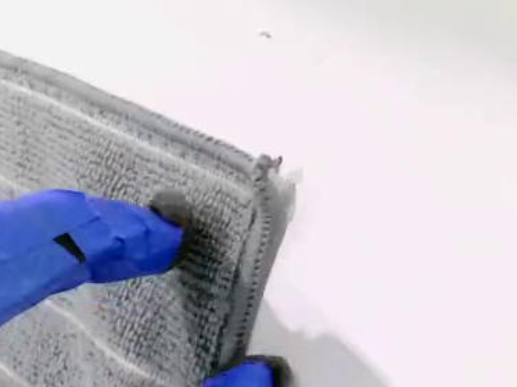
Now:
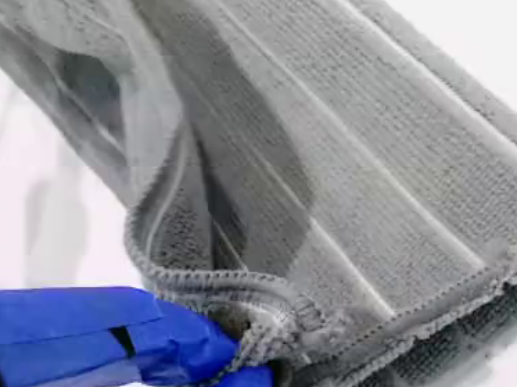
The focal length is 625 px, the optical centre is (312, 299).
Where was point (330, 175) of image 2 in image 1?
out of view
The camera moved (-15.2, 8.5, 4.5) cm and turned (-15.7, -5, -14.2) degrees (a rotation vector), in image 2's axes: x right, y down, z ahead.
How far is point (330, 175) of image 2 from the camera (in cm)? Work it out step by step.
Same point in image 1: out of view, so can't triangulate
Depth ~ 18.8 cm
